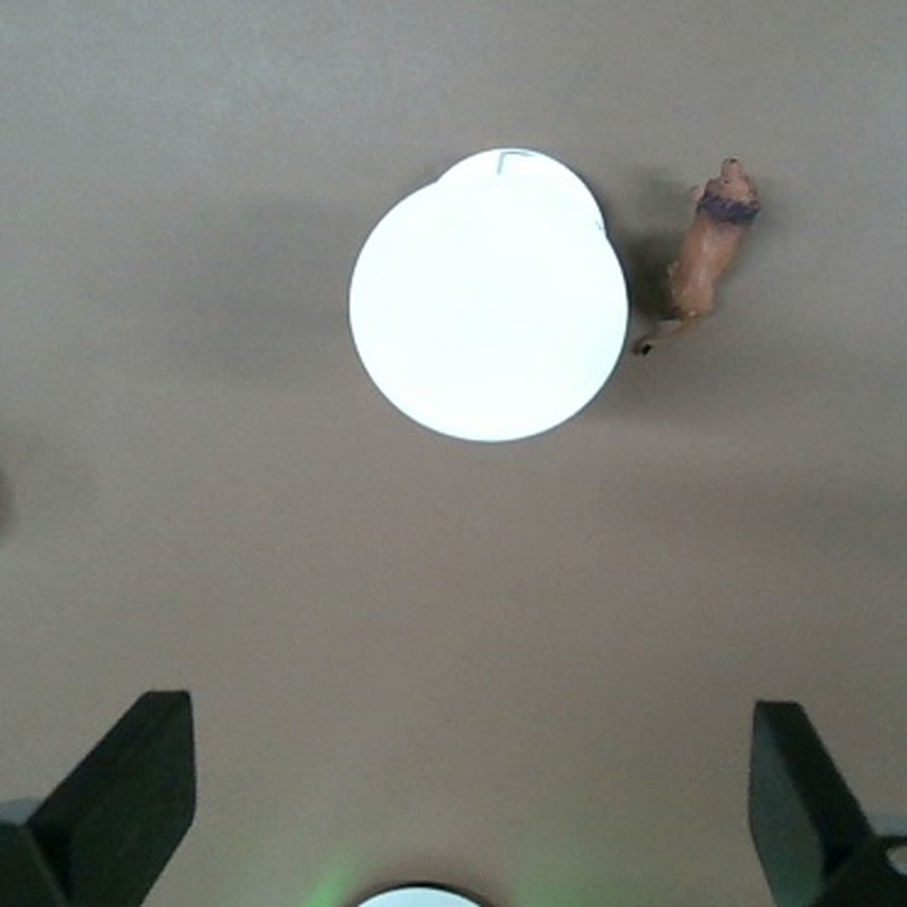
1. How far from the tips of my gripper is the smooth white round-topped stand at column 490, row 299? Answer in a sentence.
The gap from the gripper tips to the smooth white round-topped stand at column 490, row 299 is around 247 mm.
